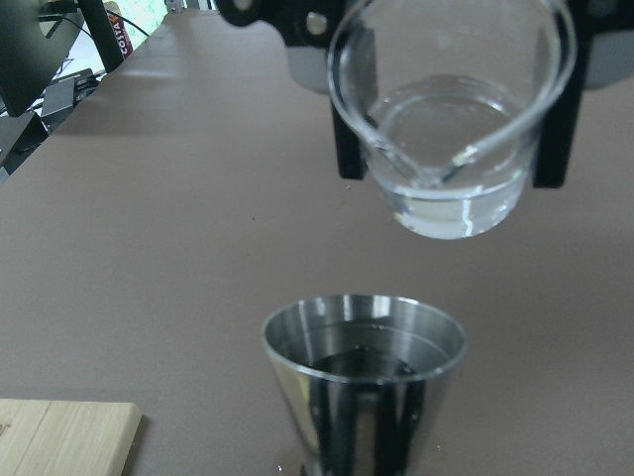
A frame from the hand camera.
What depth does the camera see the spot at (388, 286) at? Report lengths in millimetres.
412 millimetres
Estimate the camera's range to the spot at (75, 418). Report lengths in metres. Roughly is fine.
0.32 metres
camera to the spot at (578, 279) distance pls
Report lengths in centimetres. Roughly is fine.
40 centimetres
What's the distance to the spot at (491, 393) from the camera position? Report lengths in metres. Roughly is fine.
0.33 metres
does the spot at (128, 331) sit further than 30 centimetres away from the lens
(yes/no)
yes
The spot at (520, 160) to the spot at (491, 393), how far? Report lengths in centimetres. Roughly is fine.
27 centimetres
